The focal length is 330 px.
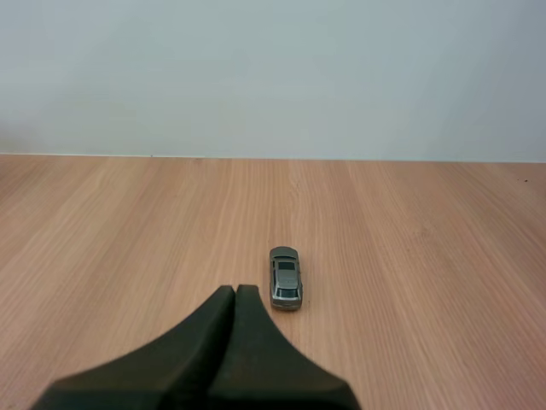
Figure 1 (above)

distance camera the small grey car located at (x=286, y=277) Estimated at 10.6 inches.
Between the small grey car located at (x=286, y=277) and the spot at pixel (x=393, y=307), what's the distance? Close to 3.7 inches.
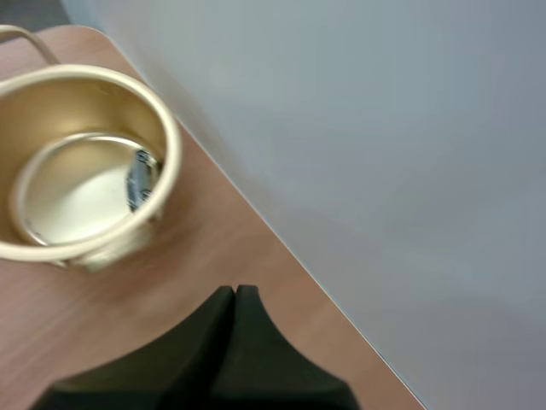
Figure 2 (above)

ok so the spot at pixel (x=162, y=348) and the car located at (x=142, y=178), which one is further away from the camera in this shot The car located at (x=142, y=178) is the more distant one.
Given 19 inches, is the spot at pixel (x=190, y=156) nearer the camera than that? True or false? True.
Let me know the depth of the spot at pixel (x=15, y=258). 8.3 inches.
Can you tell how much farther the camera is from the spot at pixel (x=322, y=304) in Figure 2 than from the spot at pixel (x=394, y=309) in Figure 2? Something like 2.9 inches.
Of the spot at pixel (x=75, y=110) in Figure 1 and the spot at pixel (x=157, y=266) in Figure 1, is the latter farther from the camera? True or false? False.
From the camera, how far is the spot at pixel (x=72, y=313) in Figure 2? About 10.4 inches from the camera.
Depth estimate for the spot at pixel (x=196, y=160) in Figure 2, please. Roughly 13.3 inches from the viewpoint.
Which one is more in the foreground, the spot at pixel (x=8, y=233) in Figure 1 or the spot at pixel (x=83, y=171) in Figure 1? It's the spot at pixel (x=8, y=233) in Figure 1.
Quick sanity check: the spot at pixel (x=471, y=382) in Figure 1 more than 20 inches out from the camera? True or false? False.
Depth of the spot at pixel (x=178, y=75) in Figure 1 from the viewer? Maybe 16.4 inches.
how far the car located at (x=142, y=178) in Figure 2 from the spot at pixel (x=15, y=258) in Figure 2 4.1 inches or so.
